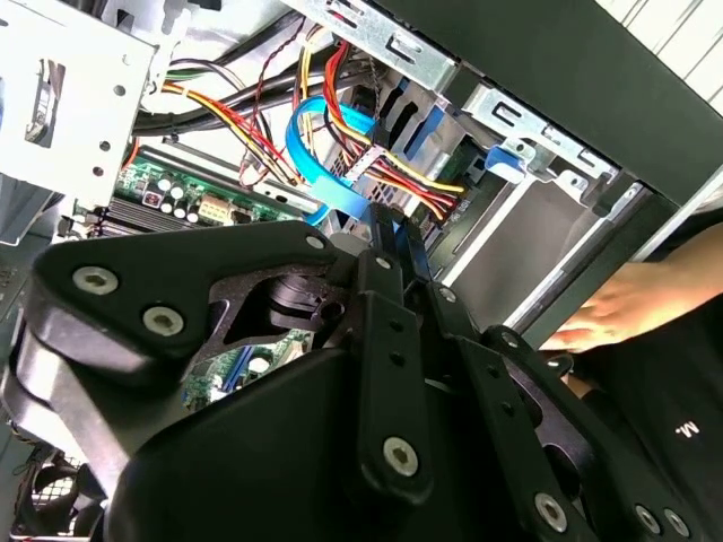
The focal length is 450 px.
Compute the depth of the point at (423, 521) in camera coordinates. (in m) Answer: About 0.065 m.
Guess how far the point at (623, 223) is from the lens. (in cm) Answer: About 20.6 cm.
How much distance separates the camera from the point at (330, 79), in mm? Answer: About 178 mm.
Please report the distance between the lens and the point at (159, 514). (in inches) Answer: About 2.0 in.
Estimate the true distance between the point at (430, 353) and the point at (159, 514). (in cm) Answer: About 7.3 cm.
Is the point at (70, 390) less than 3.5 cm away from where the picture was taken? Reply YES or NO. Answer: NO.
